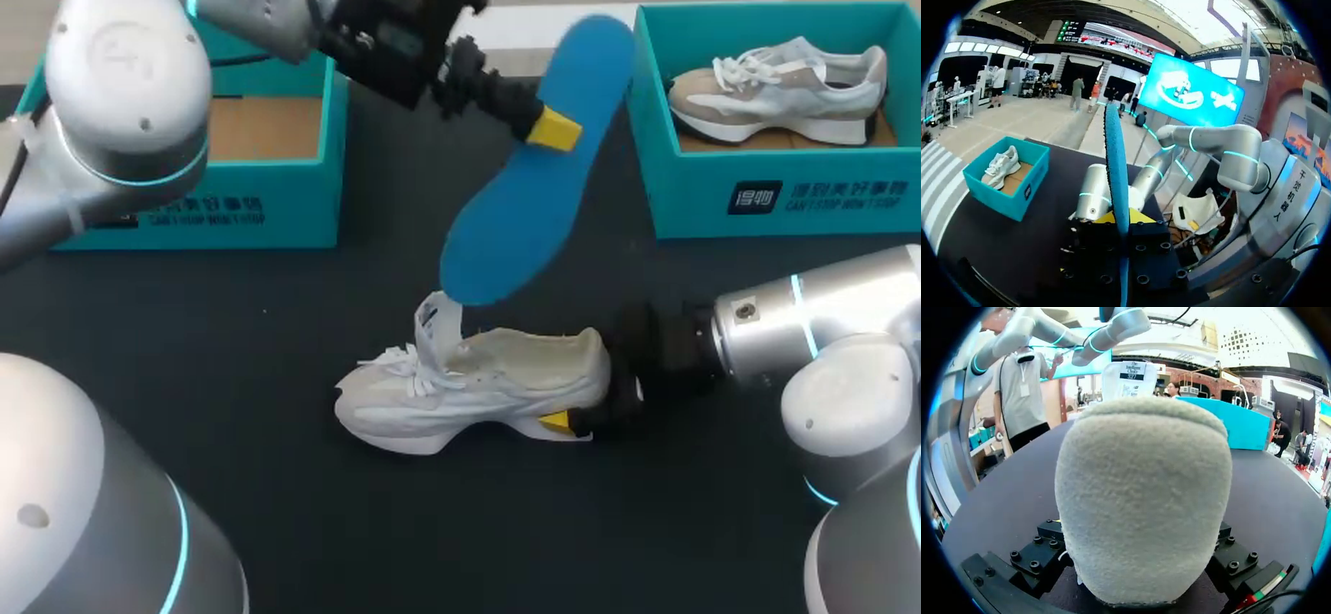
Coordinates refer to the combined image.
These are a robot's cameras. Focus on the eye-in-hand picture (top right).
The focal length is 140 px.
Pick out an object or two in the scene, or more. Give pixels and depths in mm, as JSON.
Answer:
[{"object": "insole", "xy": [1115, 160], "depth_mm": 75}]

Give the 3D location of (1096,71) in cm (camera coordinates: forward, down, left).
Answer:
(631.8, -445.8, 155.8)

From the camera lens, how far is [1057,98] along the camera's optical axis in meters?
6.13

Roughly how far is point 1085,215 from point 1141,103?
133.3 centimetres

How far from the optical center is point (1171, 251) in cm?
6.0

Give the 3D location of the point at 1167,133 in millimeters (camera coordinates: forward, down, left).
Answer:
(562, -84, -179)

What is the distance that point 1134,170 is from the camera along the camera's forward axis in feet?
3.29

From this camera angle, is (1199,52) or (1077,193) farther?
(1199,52)

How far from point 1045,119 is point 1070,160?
3.48 m

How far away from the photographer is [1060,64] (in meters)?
5.57

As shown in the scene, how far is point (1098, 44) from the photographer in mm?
5251

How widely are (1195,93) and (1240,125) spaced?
108.7 cm

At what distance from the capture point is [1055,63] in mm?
5453

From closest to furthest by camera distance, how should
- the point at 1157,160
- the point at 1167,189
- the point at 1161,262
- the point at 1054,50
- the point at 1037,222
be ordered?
the point at 1161,262
the point at 1037,222
the point at 1157,160
the point at 1167,189
the point at 1054,50

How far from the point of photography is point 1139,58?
5.94m

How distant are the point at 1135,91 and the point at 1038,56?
5.93 meters

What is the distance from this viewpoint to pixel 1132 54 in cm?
567.6

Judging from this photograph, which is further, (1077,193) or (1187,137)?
(1077,193)
